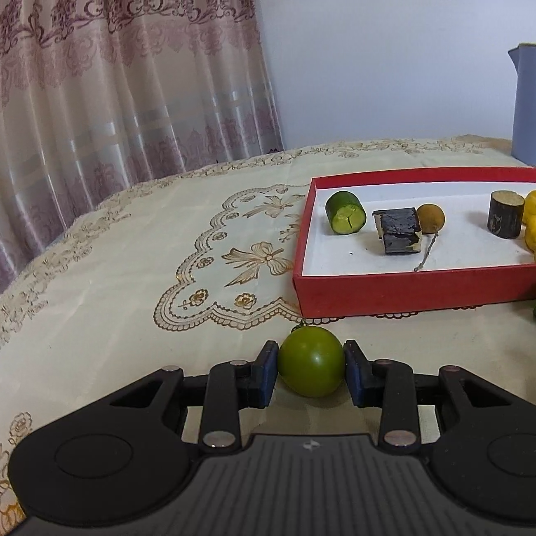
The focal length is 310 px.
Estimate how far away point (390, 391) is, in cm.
8.1
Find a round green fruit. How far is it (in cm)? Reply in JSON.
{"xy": [311, 362], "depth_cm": 12.9}
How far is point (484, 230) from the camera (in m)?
0.26
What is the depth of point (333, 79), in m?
1.06
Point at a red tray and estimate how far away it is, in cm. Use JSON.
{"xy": [416, 284], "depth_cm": 17.4}
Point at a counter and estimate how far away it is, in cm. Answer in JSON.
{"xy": [106, 288], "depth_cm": 27.2}
